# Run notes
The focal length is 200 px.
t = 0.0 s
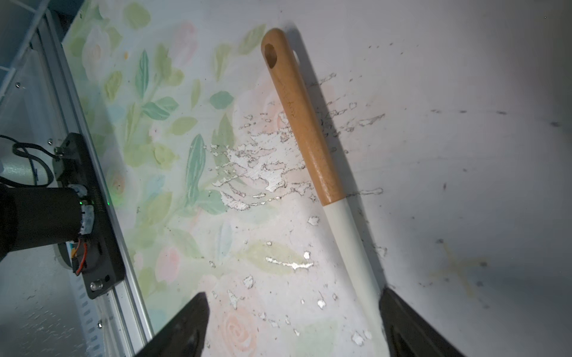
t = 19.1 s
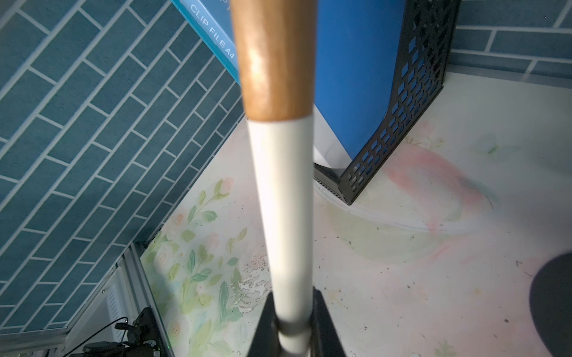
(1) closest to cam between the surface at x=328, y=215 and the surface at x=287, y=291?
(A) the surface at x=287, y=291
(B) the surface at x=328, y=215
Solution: (A)
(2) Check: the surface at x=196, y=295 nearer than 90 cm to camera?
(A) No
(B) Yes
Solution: (B)
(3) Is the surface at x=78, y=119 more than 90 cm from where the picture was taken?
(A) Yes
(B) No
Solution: (B)
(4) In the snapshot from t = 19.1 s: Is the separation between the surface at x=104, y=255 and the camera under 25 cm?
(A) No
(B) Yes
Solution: (A)
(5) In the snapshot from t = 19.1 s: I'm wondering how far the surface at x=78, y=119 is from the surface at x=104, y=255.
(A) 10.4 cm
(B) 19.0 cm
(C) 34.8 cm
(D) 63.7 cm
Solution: (C)
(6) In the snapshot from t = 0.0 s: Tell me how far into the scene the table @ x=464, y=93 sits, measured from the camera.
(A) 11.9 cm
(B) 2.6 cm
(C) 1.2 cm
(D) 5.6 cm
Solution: (A)
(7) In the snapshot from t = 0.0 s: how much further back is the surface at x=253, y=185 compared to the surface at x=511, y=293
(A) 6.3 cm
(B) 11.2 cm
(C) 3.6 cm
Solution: (A)
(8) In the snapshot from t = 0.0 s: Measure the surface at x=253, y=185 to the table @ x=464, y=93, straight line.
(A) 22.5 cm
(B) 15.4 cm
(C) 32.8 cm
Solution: (B)
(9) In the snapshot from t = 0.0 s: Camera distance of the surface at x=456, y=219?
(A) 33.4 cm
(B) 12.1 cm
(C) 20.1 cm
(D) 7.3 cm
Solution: (B)
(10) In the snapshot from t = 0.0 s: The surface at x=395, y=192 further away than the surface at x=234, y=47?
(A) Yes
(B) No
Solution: (B)
